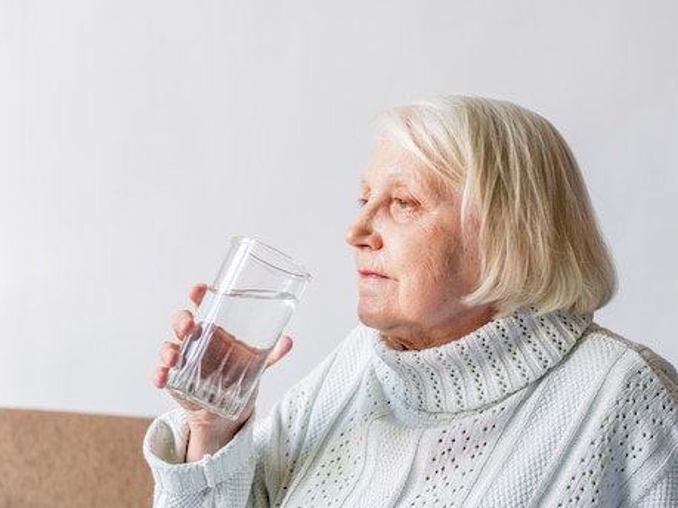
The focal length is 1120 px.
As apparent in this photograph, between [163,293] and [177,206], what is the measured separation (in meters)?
0.19

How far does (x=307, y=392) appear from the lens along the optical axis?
1.57 metres

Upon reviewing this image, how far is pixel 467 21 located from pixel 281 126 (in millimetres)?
433

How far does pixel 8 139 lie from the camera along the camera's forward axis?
7.89 ft

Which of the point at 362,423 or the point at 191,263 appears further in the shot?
the point at 191,263

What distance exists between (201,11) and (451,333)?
1.21 meters

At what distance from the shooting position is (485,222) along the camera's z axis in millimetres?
1336

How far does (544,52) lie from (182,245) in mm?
840

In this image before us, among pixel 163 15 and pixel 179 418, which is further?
pixel 163 15

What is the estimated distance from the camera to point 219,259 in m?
2.35

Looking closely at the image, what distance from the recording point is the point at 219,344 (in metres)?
1.30

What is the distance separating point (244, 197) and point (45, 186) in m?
0.43

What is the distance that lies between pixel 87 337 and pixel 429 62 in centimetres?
92

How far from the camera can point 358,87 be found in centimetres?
228

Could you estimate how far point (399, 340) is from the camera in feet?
4.62

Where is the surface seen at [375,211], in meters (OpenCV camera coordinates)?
(0.05, -0.05, 1.37)

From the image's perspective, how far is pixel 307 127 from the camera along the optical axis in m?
2.30

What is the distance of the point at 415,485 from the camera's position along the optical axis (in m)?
1.35

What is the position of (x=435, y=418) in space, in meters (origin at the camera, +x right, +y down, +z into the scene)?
(0.12, 0.21, 1.39)

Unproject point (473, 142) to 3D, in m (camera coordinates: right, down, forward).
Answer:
(0.16, -0.13, 1.34)
